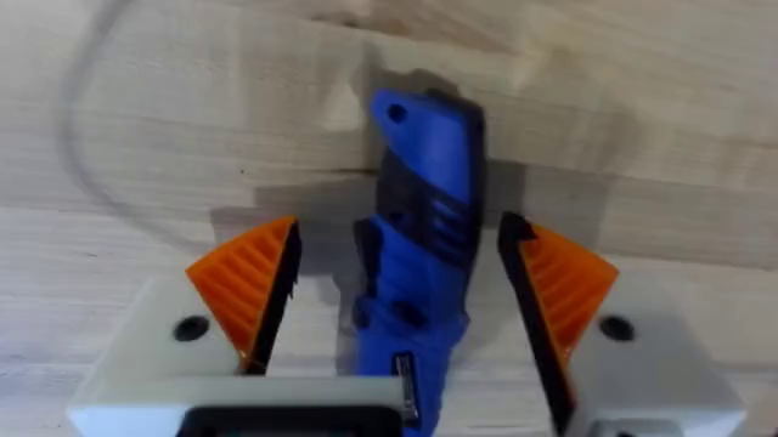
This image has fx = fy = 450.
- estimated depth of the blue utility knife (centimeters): 17.5
